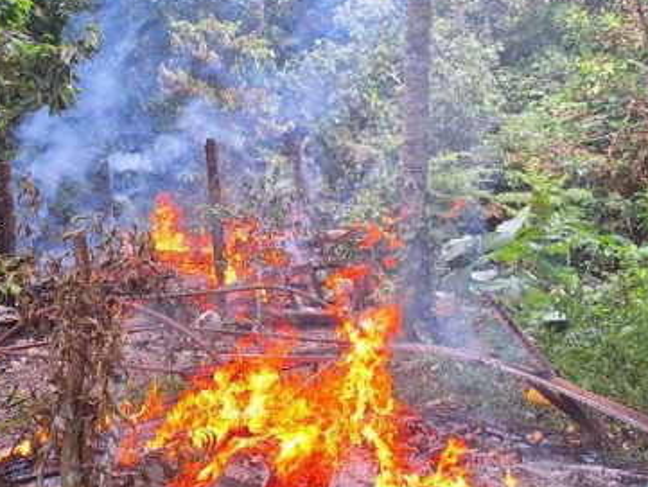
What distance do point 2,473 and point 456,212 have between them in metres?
8.23

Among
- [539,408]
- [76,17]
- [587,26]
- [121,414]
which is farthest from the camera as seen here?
[587,26]

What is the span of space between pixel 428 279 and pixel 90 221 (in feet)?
22.9

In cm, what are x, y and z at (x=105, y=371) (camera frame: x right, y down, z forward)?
(-90, 52, 350)

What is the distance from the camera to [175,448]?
4818 mm

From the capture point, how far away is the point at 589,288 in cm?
933

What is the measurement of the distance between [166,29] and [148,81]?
37.1 inches

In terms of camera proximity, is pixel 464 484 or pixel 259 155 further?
pixel 259 155

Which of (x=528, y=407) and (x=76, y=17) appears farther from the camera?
(x=76, y=17)

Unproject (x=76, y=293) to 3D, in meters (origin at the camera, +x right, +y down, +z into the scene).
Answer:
(-1.02, 0.20, 3.46)

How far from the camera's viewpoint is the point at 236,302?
8610 mm

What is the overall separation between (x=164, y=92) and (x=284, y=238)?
4.96 metres

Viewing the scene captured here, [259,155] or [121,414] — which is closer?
[121,414]

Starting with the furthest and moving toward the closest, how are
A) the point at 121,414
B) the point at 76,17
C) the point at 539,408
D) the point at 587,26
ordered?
1. the point at 587,26
2. the point at 76,17
3. the point at 539,408
4. the point at 121,414

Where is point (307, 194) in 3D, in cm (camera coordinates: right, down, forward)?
(-27, -77, 1325)

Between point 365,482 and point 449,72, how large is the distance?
10.7 meters

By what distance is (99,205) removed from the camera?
1371cm

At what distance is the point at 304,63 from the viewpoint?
49.4 feet

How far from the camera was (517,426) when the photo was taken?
6101mm

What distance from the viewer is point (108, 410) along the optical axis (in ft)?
11.6

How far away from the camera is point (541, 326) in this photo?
25.1ft

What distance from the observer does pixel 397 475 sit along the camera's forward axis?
504cm

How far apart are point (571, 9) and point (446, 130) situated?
14.8ft
